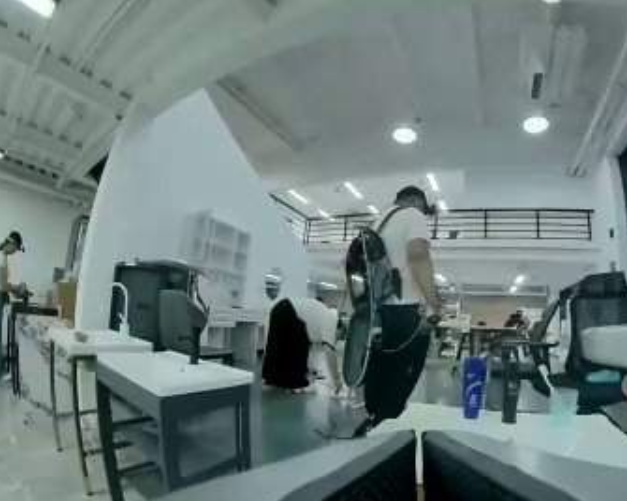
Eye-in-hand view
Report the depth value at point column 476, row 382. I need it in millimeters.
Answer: Close to 596 millimeters.
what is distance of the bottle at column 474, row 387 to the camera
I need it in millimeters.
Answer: It's about 594 millimeters away.
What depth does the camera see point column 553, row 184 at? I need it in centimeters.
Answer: About 478.7 centimeters from the camera.
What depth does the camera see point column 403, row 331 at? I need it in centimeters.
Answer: The depth is 130.7 centimeters.
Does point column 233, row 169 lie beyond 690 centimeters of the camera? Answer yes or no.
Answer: no
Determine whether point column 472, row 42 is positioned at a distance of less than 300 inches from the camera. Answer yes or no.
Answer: yes
